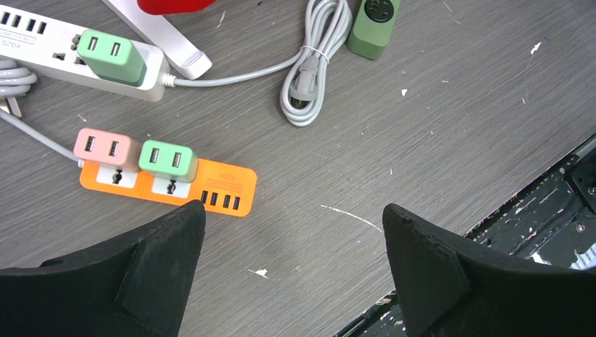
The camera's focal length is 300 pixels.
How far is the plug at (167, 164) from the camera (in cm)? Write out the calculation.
Real size ≈ 2.9 cm
Edges: (164, 178), (172, 144)
Apparent size = √((172 - 164)² + (178 - 144)²) = 35 px
Depth = focal length × real size / apparent size = 300 × 2.9 / 35 = 24.9 cm
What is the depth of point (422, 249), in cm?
10.0
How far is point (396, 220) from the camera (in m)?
0.13
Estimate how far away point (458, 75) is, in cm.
40.6
